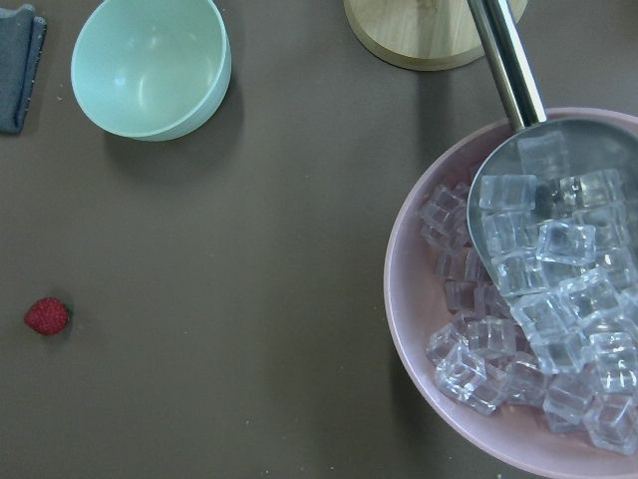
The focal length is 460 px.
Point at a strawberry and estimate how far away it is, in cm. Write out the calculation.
Location: (47, 316)
Edges: (34, 303), (60, 329)
Span in the image = √((60 − 34)² + (329 − 303)²) = 37 px
Actual span ≈ 3.0 cm
Distance from the camera = focal length × actual span ÷ span in the image = 460 × 3.0 ÷ 37 = 37.3 cm
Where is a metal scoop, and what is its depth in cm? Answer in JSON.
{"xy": [599, 145], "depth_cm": 24.9}
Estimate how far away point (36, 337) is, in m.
0.410
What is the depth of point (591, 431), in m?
0.254
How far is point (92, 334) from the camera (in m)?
0.400
